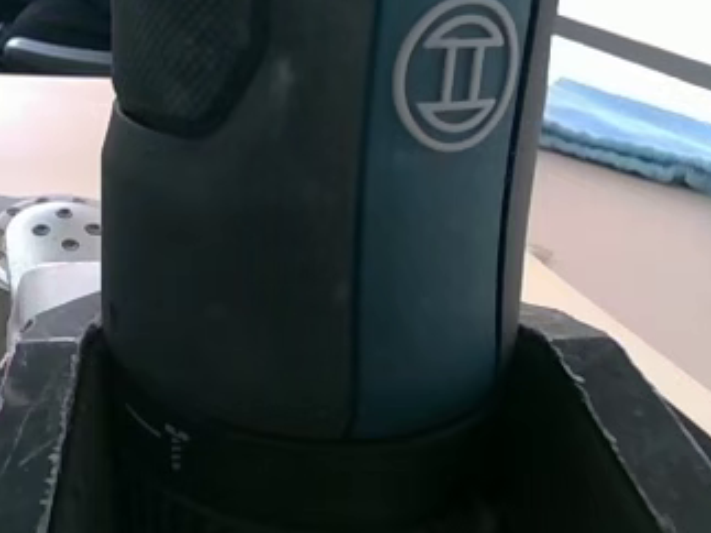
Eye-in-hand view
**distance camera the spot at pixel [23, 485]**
About 5.9 cm.

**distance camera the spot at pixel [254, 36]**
About 6.0 cm.

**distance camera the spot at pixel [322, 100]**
About 6.1 cm.

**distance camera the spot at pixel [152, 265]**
About 6.9 cm.

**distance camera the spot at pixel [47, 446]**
About 6.2 cm.

